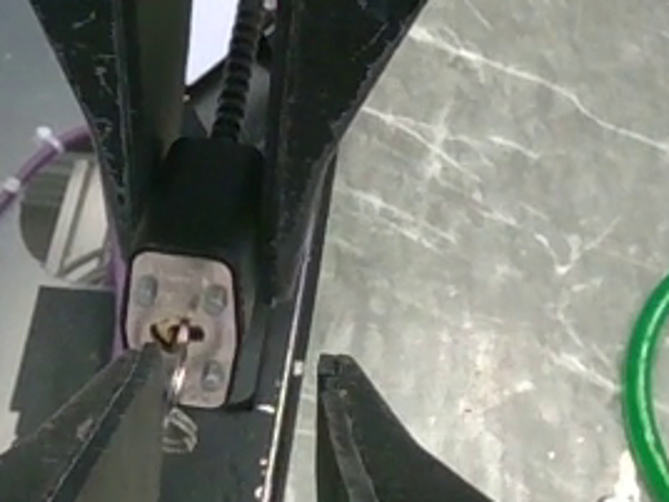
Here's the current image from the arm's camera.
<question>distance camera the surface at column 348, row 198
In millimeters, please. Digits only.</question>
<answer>561</answer>
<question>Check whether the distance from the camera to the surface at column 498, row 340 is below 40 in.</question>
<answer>yes</answer>
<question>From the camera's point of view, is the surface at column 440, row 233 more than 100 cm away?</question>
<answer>no</answer>
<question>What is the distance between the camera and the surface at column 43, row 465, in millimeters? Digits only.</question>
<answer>99</answer>
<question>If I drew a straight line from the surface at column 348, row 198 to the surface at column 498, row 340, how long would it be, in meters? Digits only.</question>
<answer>0.106</answer>
